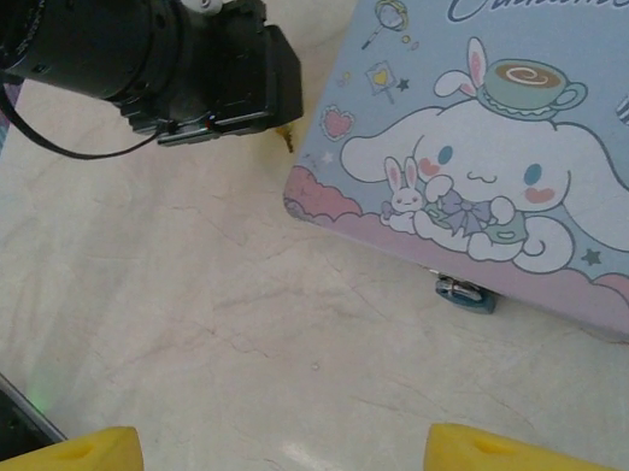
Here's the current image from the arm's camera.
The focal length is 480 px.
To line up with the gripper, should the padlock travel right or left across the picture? left
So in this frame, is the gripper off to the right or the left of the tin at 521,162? left
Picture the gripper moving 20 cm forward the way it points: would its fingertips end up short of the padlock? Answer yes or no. no
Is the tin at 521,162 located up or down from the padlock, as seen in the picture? up
